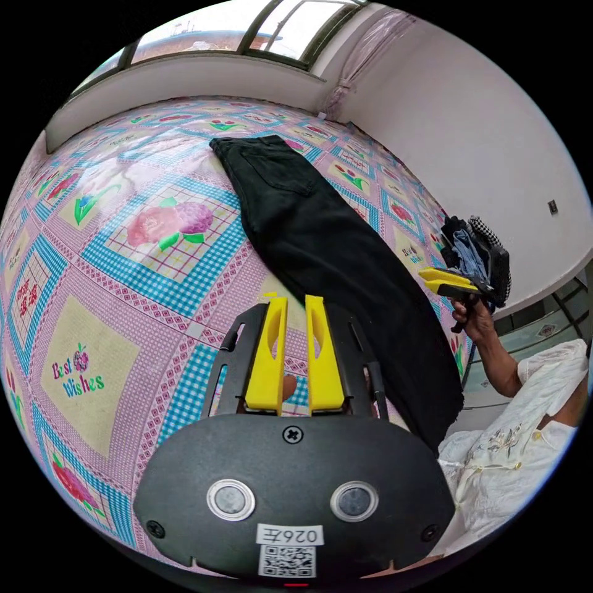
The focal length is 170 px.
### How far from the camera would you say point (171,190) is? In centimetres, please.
Looks like 22.4 centimetres.

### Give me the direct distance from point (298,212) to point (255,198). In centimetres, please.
My estimate is 8.0 centimetres.

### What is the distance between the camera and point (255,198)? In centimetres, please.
Roughly 25.9 centimetres from the viewpoint.

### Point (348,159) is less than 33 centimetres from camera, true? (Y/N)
N.

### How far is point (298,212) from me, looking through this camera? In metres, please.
Point (298,212) sits about 0.293 metres away.

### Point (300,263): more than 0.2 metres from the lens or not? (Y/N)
Y.

